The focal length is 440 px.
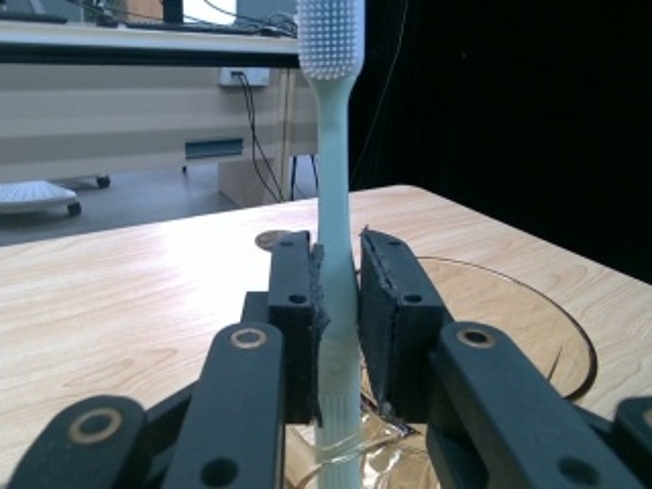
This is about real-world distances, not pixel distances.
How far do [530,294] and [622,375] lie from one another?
0.578 ft

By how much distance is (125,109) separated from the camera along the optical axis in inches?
52.25

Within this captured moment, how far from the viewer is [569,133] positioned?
118.9cm

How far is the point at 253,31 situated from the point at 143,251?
4.748 feet

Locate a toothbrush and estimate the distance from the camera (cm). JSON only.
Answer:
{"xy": [333, 204], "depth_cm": 10.3}

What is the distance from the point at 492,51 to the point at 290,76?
0.653 metres

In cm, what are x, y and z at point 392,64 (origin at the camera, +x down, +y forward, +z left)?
(-58.2, 144.6, -21.1)

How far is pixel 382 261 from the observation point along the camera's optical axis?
0.093 meters

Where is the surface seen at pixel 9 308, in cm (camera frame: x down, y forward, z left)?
(4.3, 27.5, 21.0)

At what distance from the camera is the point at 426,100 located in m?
1.588

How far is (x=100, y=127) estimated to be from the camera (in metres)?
1.309

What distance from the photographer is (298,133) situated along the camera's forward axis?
169.0 centimetres

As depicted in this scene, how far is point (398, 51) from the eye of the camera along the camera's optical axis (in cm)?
144.4

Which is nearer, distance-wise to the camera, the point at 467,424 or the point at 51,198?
the point at 467,424

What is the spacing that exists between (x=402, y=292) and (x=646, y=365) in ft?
0.968

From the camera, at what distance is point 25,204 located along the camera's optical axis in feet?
5.532

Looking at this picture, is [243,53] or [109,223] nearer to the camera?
[243,53]
